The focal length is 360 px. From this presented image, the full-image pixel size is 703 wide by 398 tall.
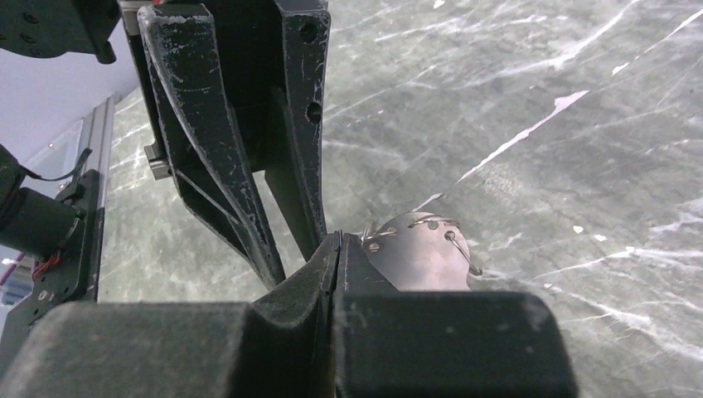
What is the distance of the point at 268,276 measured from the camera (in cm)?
15.8

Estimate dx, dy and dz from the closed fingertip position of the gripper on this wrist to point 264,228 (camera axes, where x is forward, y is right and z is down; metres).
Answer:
(0.003, -0.034, -0.006)

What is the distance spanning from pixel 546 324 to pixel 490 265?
0.592 ft

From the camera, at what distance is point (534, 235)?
0.655 feet

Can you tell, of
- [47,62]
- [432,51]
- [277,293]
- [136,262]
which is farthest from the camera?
[47,62]

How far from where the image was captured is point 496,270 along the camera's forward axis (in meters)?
0.199

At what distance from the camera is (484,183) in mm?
228

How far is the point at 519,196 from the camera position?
0.214m

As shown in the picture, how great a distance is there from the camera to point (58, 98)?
577mm

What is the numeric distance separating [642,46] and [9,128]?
0.828m

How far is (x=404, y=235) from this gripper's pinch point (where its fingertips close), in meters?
0.030

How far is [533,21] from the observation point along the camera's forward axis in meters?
0.281

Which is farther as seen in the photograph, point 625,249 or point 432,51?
point 432,51

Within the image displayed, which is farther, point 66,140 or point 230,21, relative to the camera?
point 66,140

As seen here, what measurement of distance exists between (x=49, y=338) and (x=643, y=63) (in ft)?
0.976

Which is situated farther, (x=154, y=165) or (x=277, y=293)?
(x=154, y=165)

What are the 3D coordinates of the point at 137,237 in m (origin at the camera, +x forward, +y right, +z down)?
(0.366, -0.227, 0.041)

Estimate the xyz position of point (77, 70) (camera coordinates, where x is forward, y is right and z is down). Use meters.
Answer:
(0.562, -0.443, -0.200)

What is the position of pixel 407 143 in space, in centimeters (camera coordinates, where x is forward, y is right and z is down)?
(27.4, 3.8, -4.1)

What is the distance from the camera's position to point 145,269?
33.3 centimetres

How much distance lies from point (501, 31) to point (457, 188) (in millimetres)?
149

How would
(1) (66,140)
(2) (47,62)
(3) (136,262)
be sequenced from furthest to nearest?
(1) (66,140) → (2) (47,62) → (3) (136,262)

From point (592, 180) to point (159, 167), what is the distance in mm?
232

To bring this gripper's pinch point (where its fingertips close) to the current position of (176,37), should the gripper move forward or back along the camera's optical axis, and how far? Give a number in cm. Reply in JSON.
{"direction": "back", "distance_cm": 3.2}

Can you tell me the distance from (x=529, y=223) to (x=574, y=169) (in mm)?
42

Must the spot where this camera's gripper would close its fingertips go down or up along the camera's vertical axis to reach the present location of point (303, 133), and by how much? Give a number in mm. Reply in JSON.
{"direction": "up", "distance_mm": 46}

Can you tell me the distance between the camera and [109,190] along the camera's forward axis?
446 mm
